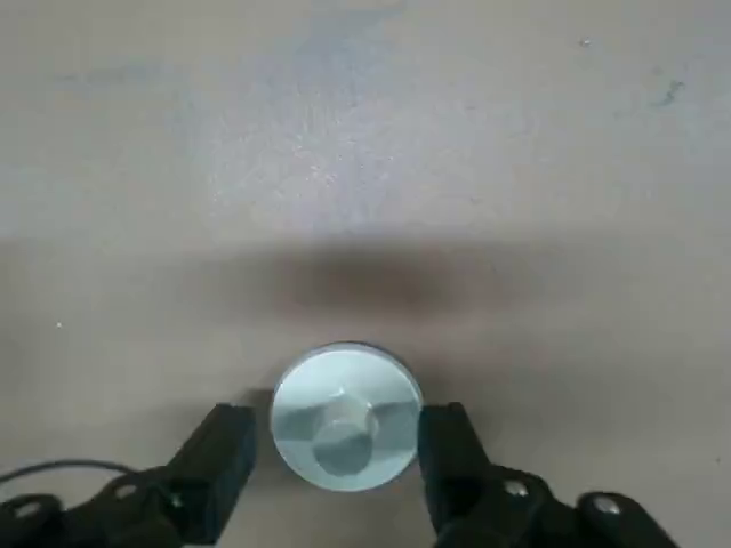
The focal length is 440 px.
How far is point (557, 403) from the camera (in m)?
0.178
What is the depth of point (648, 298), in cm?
17.2
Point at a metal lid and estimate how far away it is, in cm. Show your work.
Location: (345, 417)
Endpoints: (336, 490), (354, 342)
Size in pixels = √((354 − 336)² + (490 − 342)²) = 149 px
Physical size ≈ 5.9 cm
Distance = focal length × physical size ÷ size in pixels = 440 × 5.9 ÷ 149 = 17.4 cm
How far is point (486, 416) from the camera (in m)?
0.179
